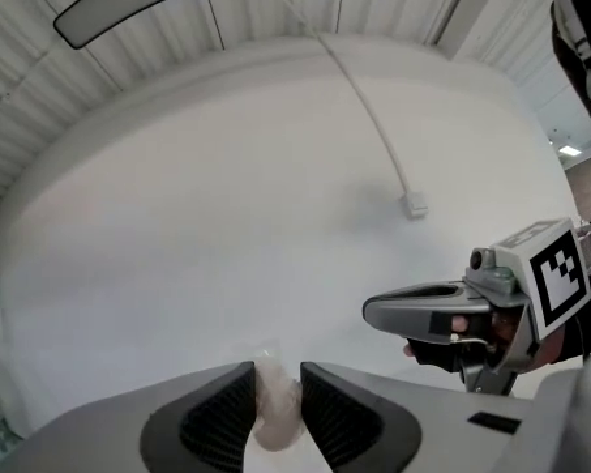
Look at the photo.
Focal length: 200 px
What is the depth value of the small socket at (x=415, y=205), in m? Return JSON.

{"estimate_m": 0.652}

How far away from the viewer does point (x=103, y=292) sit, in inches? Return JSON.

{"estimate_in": 23.2}

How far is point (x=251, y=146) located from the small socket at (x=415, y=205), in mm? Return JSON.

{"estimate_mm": 642}

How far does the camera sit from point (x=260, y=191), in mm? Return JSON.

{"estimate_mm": 696}

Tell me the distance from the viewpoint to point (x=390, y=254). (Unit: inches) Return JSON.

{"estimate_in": 25.8}

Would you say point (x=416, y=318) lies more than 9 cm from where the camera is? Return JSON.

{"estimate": true}

